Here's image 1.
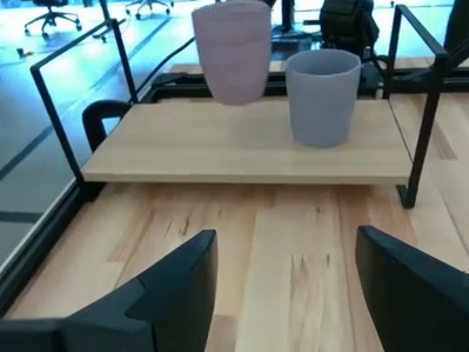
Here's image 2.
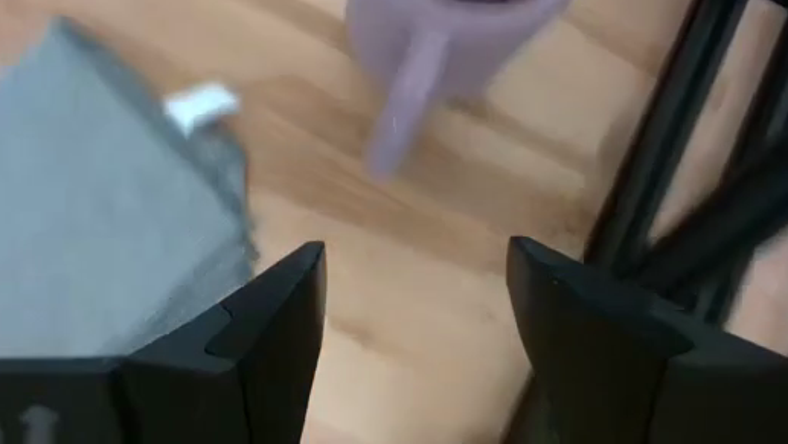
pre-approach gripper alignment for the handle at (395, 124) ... Left 1 millimetre, then up 11 millimetres.
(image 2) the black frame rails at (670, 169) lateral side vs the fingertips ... Right.
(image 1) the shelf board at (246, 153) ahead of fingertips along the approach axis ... 364 millimetres.
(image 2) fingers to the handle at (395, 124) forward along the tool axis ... 81 millimetres.
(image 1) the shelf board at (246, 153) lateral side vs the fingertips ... Left.
